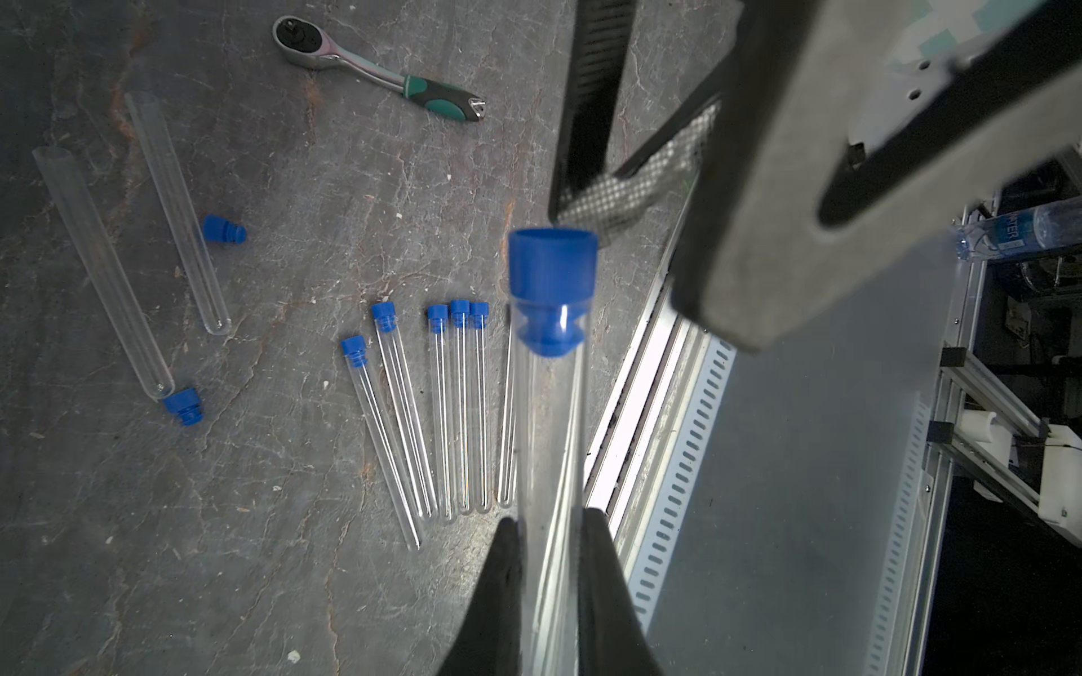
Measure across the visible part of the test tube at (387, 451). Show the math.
Actual size ≈ 16.0 cm
Edge pixels: (351, 337), (418, 550)
Size in pixels = √((418 − 351)² + (550 − 337)²) = 223 px
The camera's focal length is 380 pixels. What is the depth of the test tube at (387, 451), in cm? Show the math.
Distance = focal length × actual size ÷ size in pixels = 380 × 16.0 ÷ 223 = 27.3 cm
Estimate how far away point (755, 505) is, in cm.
41.7
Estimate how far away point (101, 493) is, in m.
0.228
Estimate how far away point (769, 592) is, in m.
0.416
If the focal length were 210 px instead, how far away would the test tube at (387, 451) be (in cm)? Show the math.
Distance = focal length × actual size ÷ size in pixels = 210 × 16.0 ÷ 223 = 15.1 cm
